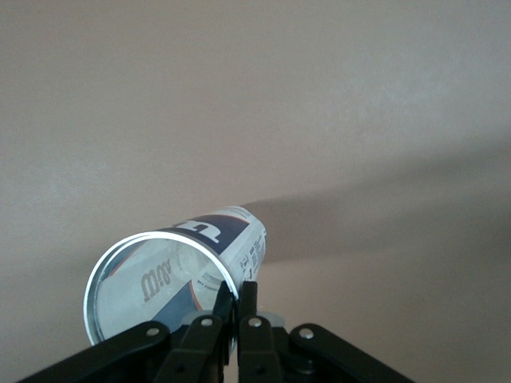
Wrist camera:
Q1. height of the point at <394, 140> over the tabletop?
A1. 0.0 cm.

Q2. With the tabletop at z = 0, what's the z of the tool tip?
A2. 19.8 cm.

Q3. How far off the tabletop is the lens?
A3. 35.9 cm.

